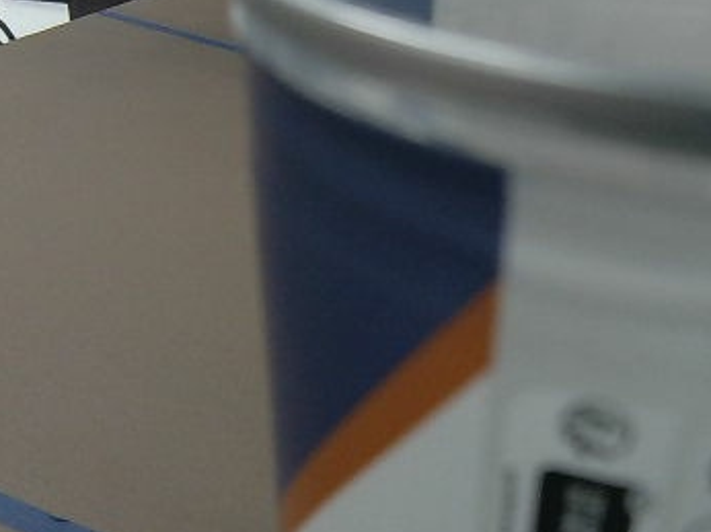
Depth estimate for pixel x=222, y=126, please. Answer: About 565 millimeters
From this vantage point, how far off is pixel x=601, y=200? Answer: About 76 millimeters
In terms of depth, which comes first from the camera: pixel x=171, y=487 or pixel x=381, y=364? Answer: Pixel x=381, y=364
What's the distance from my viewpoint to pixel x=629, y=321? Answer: About 77 millimeters
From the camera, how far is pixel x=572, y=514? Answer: About 82 millimeters
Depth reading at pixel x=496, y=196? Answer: About 79 millimeters
